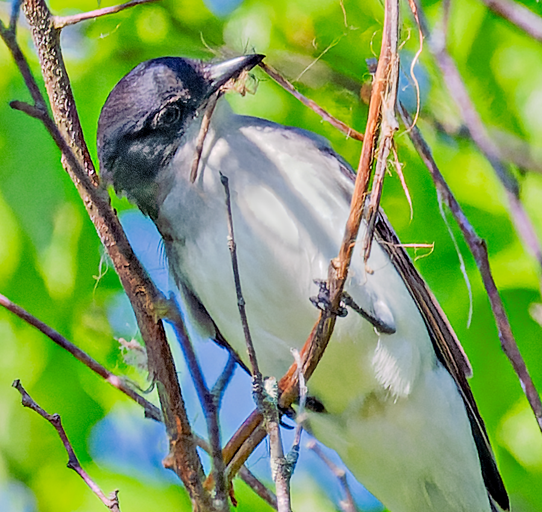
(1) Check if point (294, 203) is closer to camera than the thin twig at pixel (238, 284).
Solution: no
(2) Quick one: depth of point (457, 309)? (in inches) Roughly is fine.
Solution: 14 inches
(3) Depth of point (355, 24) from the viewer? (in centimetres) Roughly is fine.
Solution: 37 centimetres
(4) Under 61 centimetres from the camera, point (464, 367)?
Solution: yes
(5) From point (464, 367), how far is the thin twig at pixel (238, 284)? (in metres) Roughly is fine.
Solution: 0.11 metres
